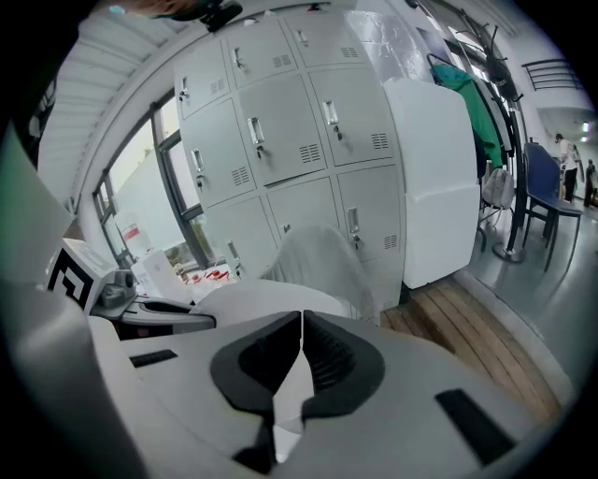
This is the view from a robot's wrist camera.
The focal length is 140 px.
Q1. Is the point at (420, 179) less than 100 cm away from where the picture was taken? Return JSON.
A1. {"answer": true}

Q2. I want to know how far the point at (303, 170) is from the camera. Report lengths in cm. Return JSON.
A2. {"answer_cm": 52.4}

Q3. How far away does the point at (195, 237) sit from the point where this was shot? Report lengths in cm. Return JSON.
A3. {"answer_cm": 153.4}

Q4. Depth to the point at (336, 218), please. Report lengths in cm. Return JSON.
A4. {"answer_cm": 59.4}

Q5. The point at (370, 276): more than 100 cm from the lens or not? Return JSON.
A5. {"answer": false}

